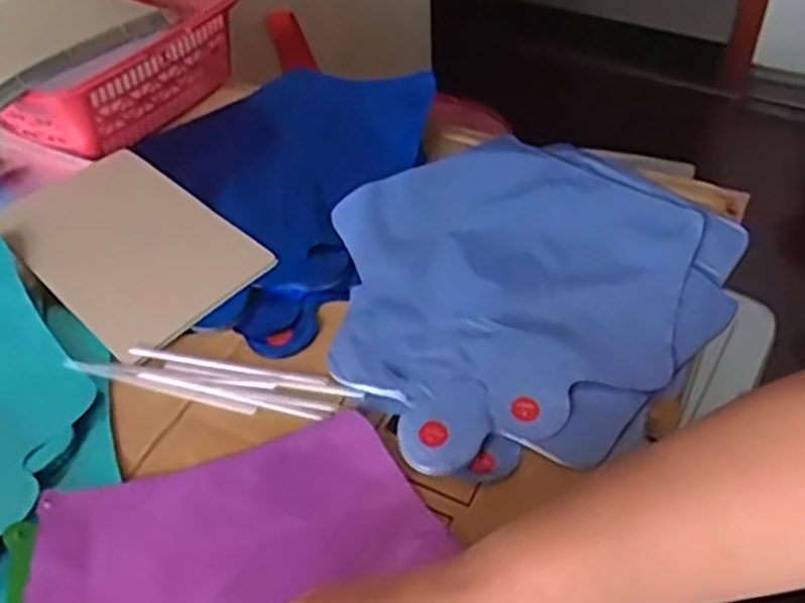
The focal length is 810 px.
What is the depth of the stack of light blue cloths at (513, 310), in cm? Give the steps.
Edges: (347, 310), (737, 310)
Physical size ≈ 24.5 cm
Size in the image = 737 - 347 = 390 px
Depth = focal length × physical size / size in the image = 810 × 24.5 / 390 = 50.9 cm
